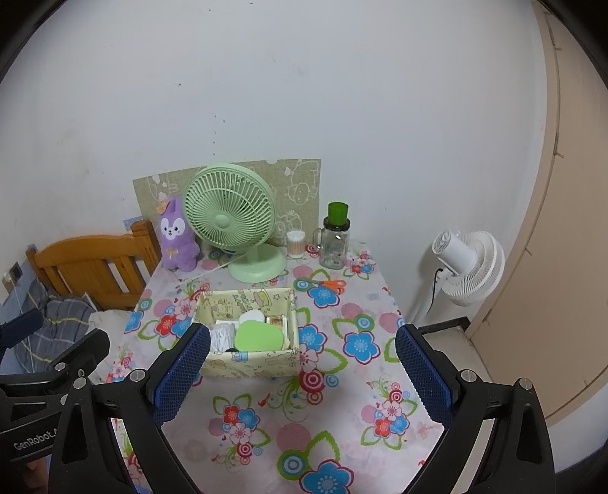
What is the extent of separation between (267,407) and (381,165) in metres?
0.696

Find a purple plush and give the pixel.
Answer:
[177, 236]

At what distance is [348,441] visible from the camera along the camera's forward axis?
0.993 ft

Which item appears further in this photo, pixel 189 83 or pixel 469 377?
pixel 189 83

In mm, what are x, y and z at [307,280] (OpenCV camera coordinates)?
(13, 55, 635)

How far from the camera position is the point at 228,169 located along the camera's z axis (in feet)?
1.366

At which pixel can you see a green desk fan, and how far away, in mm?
[232, 220], 466 mm

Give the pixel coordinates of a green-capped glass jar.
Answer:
(334,238)

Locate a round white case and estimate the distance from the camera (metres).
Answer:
[252, 316], 0.463 metres

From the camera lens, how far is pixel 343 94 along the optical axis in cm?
51.0

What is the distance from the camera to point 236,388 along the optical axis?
0.385m

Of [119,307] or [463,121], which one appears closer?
[463,121]

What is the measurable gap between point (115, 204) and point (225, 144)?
45.2cm

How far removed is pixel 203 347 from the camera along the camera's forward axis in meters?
0.099

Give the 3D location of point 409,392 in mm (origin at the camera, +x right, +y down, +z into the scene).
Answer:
(208, 257, 367)

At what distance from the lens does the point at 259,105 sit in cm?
51.2

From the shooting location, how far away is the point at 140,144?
51.0cm

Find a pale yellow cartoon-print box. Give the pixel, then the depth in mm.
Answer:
(251, 363), 358 mm

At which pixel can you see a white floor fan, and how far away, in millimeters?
(469, 266), 657 millimeters

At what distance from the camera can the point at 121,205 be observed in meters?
0.609

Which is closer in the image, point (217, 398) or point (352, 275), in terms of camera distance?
point (217, 398)

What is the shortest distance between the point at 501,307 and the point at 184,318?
58.52 inches

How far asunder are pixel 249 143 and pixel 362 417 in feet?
2.271
